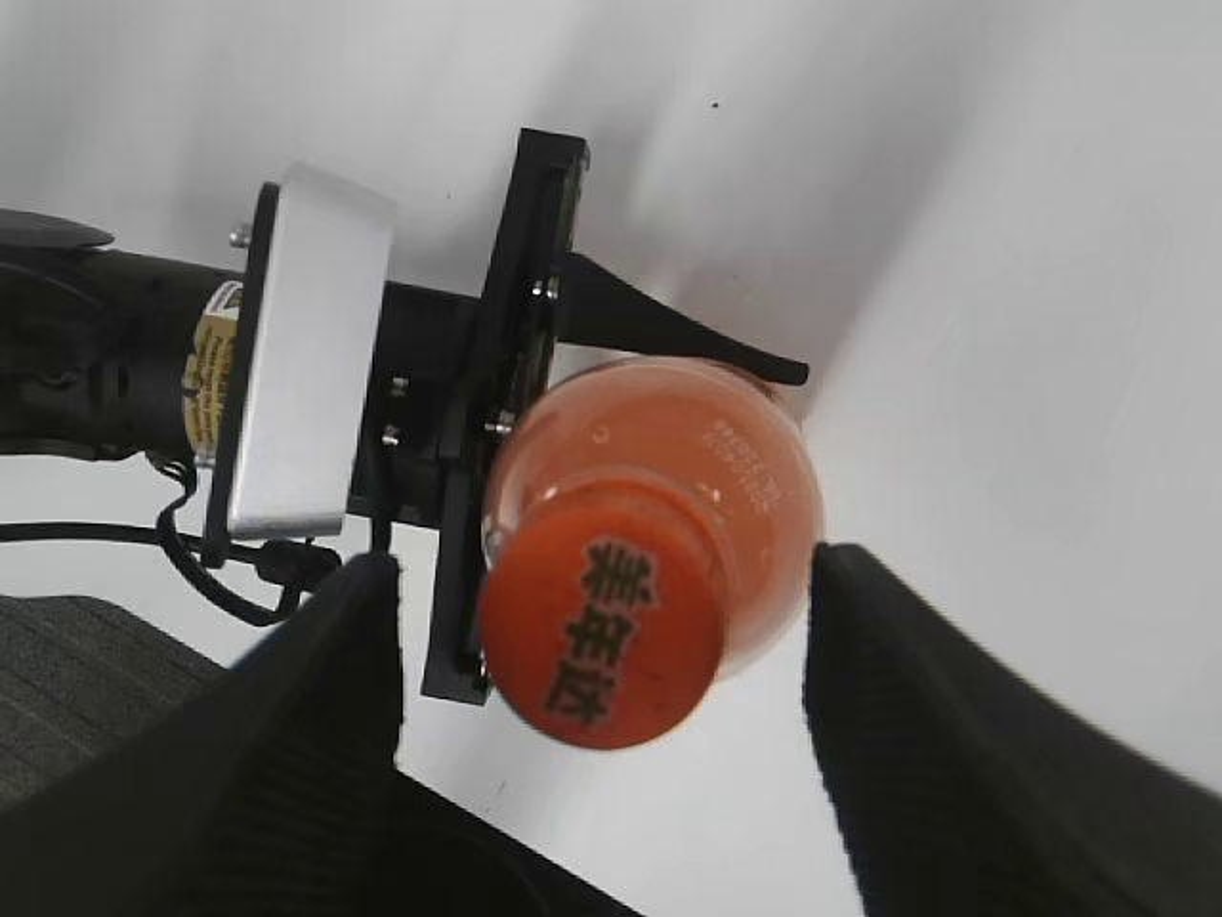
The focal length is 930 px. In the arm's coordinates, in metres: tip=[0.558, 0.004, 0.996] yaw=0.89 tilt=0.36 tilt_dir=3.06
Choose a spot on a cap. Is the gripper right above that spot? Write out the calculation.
Cap: at (604, 637)
Spot straight below the gripper: (606, 619)
Error right in the picture ≈ 0.002 m
Error up in the picture ≈ 0.002 m
Picture right, in the arm's axes = (cos(yaw), sin(yaw)) = (cos(0.89), sin(0.89)) = (0.629, 0.777)
Picture up, in the arm's axes = (-sin(yaw), cos(yaw)) = (-0.777, 0.629)
Move = error right × picture right + error up × picture up = 0.002 × (0.629, 0.777) + 0.002 × (-0.777, 0.629) = (0.000, 0.003) m
Goal = tip + move = (0.558, 0.004) + (0.000, 0.003) = (0.558, 0.007) m
Distance to move = √(0.000² + 0.003²) = 0.003 m
Lined up (within 0.02 m)? 0.003 < 0.02, so yes
